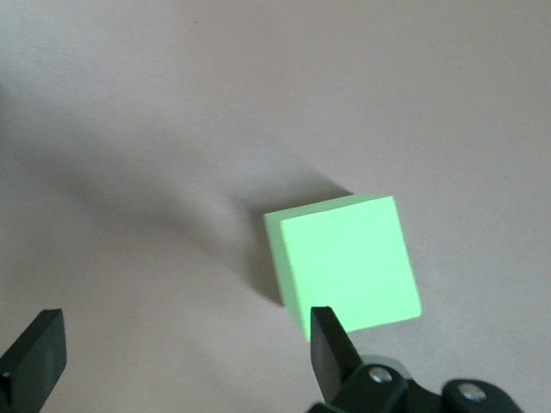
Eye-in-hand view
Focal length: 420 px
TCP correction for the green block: Right 2.8 in, up 0.4 in.
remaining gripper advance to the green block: 1.6 in.
